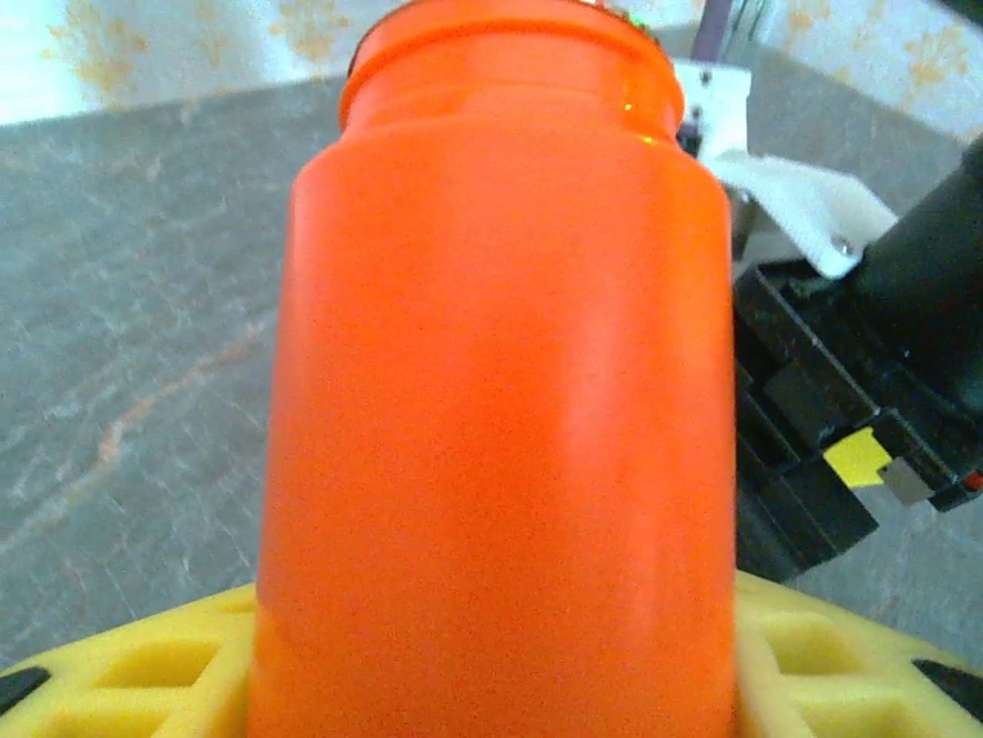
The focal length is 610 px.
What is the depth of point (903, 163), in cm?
47.0
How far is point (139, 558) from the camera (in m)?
0.205
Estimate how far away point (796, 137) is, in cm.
48.1
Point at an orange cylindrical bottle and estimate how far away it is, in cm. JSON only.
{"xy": [492, 386], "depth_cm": 5.1}
